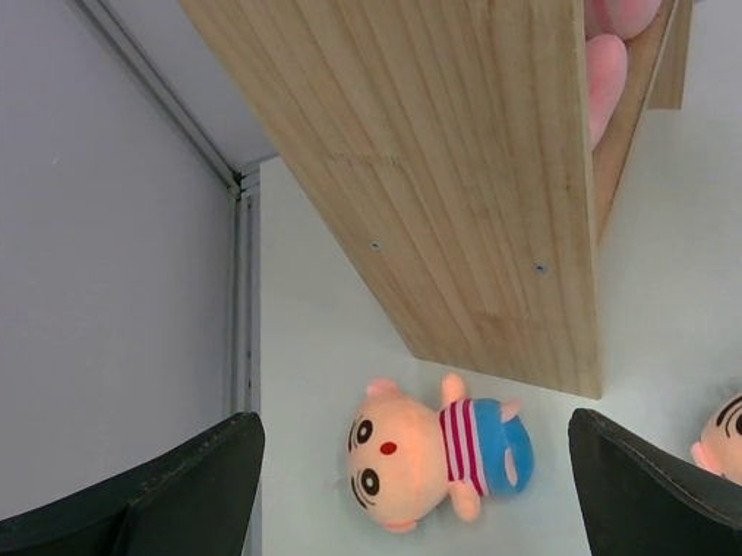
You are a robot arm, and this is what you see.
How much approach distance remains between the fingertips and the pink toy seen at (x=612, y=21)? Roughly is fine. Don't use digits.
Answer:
fourteen inches
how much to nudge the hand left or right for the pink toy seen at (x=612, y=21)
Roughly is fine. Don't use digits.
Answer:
five inches right
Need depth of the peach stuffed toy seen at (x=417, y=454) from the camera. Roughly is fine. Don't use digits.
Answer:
nineteen inches
